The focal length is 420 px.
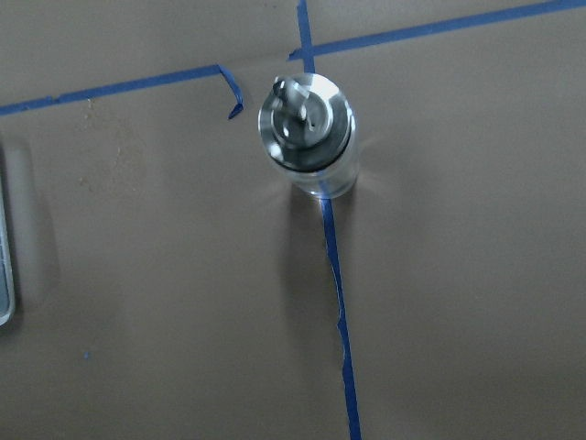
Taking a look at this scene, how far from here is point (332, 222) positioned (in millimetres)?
396

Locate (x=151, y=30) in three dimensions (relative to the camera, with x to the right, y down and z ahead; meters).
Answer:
(-0.142, -0.187, 0.421)

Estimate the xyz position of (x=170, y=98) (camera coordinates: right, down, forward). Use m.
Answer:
(-0.122, -0.119, 0.418)

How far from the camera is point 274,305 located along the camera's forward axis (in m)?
0.402

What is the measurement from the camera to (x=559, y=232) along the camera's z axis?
1.215 ft

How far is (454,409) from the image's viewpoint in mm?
379

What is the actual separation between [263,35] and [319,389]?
339 mm

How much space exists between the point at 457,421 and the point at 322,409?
4.74 inches

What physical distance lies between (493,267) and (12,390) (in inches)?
19.35

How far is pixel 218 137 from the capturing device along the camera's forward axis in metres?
0.411

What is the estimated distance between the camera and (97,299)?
1.396 feet

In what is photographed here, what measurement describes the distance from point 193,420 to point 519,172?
15.01 inches

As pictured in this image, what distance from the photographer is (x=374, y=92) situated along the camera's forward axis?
39.3 cm

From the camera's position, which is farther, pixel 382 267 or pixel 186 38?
pixel 186 38

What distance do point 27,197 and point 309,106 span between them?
35.5 centimetres

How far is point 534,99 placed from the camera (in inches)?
14.75

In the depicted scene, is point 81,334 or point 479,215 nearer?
point 479,215

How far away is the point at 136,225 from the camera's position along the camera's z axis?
1.383 feet

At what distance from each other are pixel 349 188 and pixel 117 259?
240mm

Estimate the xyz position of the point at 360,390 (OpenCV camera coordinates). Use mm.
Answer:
(61, 158, 390)

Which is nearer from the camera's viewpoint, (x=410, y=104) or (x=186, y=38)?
(x=410, y=104)
